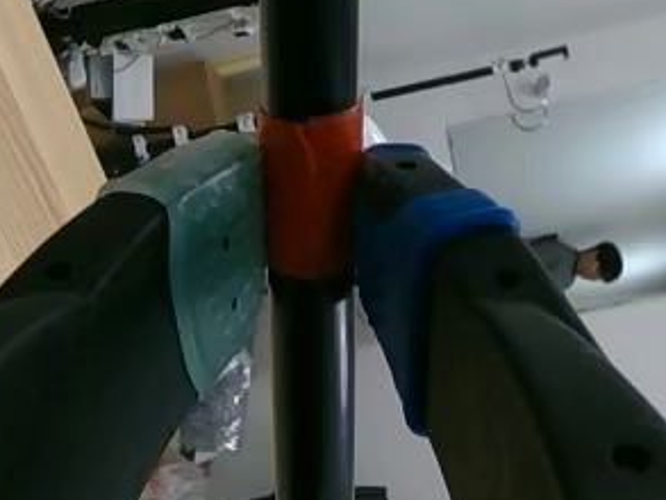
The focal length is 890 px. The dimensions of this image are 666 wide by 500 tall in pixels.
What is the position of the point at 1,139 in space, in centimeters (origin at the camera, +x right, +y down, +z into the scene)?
(-20.6, -6.9, 56.2)

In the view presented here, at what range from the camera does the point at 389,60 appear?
98.92 inches

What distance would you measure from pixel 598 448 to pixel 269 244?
0.07 m

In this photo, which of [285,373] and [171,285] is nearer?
[171,285]

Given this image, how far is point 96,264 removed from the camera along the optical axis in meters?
0.09

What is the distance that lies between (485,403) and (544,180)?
257.8 cm

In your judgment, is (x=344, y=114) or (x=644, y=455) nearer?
(x=644, y=455)

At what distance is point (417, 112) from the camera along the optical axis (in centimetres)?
265.8

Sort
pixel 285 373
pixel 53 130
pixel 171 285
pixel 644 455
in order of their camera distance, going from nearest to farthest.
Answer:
pixel 644 455 → pixel 171 285 → pixel 285 373 → pixel 53 130

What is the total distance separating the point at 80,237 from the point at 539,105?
8.527 ft

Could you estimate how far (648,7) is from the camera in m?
2.45

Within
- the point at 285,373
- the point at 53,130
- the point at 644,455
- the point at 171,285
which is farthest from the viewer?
the point at 53,130

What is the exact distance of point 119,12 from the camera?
190.4cm

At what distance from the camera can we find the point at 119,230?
0.314 feet

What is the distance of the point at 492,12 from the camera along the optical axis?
2.35 meters

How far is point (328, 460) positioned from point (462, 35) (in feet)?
7.96

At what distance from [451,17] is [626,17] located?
0.56 m

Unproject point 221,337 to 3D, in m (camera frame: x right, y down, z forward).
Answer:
(-0.014, 0.011, 0.115)

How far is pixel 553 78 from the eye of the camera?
2.59m

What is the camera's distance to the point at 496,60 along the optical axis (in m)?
2.61

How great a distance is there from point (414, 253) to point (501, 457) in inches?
1.00

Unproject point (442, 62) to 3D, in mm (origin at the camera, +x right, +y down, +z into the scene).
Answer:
(322, -553, 2574)
